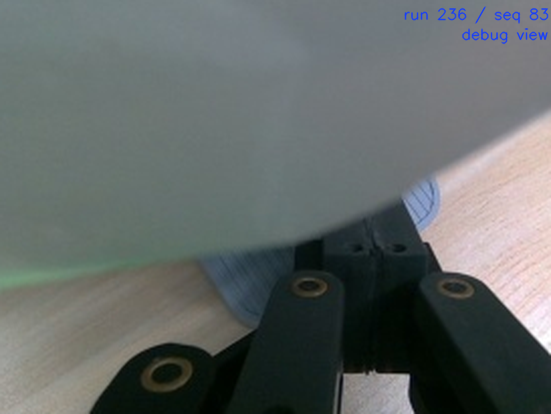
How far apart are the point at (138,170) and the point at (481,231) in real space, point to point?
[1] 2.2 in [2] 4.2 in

2

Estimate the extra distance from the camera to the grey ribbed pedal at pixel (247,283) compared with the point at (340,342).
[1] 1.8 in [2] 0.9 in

1

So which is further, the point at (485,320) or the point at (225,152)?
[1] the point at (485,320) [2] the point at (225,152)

2

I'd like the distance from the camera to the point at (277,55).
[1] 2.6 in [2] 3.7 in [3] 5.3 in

3

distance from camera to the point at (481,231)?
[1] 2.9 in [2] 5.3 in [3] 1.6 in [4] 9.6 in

2

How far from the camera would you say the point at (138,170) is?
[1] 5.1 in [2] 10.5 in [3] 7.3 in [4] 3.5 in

1

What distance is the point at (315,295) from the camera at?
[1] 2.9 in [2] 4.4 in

1

